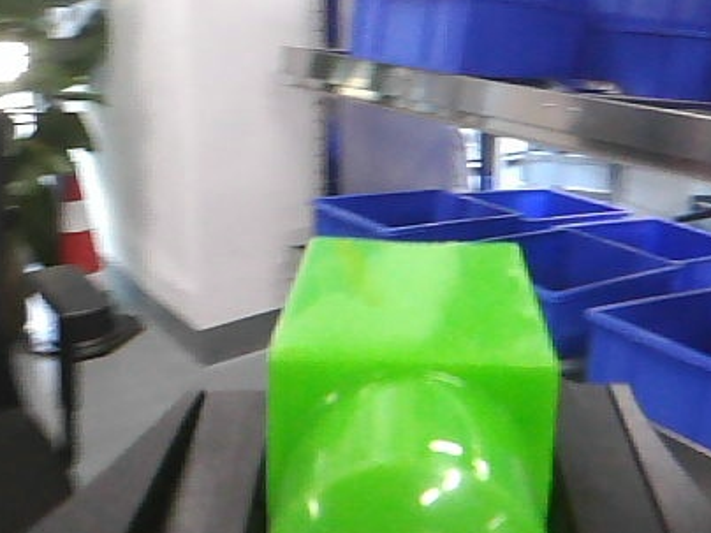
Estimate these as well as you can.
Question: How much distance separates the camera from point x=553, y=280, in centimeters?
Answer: 205 cm.

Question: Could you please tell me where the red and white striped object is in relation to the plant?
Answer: The red and white striped object is next to the plant, partly behind its leaves.

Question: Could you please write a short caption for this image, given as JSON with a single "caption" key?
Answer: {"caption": "A bright green block in front of shelves of blue bins"}

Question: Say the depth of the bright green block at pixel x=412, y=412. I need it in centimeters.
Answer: 9 cm.

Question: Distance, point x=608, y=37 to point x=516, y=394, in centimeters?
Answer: 193 cm.

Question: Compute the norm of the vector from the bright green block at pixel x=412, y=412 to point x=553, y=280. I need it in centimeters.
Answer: 202 cm.

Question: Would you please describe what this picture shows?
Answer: A bright green block is held up close to the camera in an indoor space, with blue bins on metal shelving to the right and a white pillar, a plant and a red and white striped object to the left.

